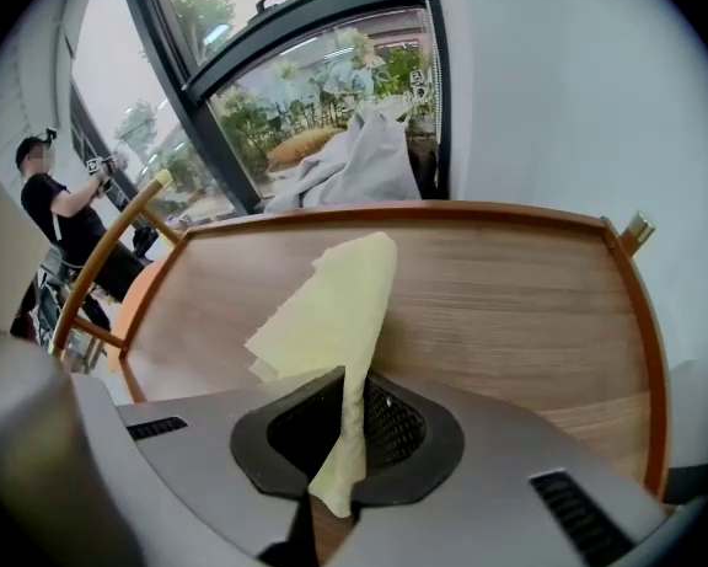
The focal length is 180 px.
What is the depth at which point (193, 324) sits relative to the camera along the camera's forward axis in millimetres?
173

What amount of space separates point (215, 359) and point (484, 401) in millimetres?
208

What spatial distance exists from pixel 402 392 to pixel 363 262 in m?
0.069

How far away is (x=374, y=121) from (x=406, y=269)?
341 mm

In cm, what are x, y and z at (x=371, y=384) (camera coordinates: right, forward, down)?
(0.9, 9.0, 5.3)

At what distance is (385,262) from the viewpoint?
0.102 meters

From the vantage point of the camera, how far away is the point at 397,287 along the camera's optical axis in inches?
5.24

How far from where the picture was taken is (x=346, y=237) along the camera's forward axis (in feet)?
0.568

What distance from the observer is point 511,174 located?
0.216 m

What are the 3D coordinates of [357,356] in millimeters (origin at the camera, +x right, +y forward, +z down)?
(2, 99, 40)

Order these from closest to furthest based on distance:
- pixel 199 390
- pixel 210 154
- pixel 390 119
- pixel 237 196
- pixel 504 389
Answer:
pixel 504 389 < pixel 199 390 < pixel 390 119 < pixel 210 154 < pixel 237 196

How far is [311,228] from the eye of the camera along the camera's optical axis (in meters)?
0.195

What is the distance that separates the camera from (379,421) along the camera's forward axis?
8.1cm

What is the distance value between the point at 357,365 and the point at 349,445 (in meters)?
0.051

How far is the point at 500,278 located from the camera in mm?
112

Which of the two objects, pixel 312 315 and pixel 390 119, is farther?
pixel 390 119

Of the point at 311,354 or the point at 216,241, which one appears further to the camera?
the point at 216,241

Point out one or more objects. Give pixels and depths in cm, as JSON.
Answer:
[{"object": "cloth", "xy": [326, 303], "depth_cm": 12.8}]
